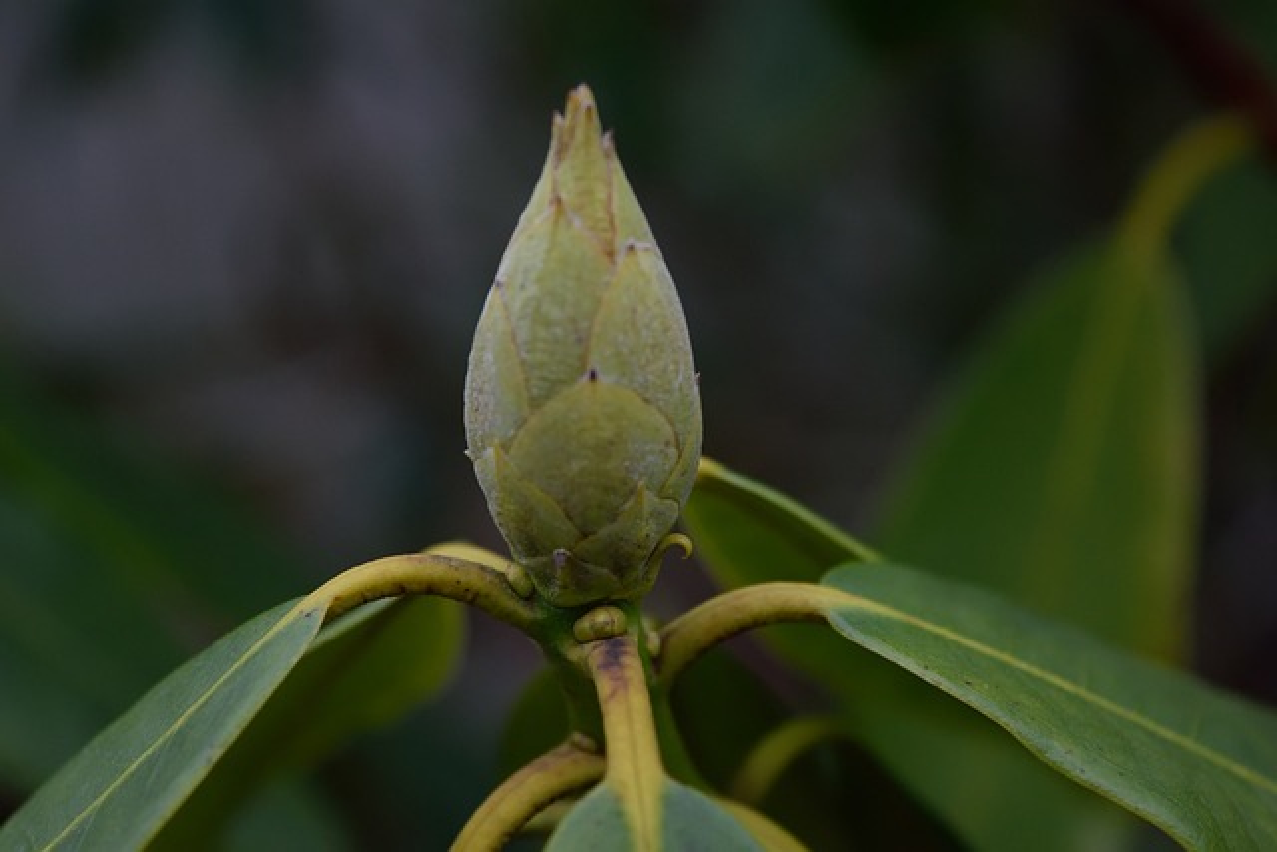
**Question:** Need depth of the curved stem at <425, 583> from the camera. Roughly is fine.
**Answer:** approx. 0.18m

